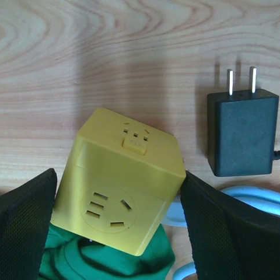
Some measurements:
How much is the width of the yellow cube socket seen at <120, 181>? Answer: About 0.056 meters.
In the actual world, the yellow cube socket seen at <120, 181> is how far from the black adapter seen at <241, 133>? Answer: About 0.077 meters.
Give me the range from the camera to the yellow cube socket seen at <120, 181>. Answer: About 0.124 meters.
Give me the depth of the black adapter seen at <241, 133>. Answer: About 0.145 meters.
